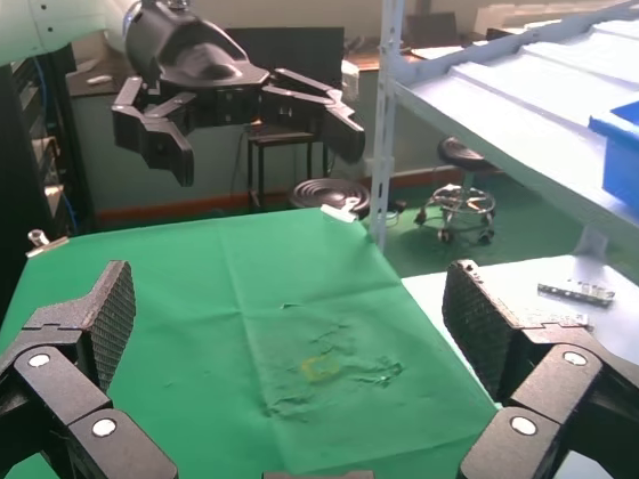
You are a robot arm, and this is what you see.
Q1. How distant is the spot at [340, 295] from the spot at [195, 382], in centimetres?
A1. Around 25.5 cm, point to point.

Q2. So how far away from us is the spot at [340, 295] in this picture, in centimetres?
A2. 74.1 cm from the camera.

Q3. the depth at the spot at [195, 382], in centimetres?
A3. Approximately 58.1 cm.

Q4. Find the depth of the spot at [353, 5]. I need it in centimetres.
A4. About 227.4 cm from the camera.

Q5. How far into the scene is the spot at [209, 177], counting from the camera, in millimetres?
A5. That's 2373 mm.

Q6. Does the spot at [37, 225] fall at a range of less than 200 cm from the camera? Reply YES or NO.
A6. YES

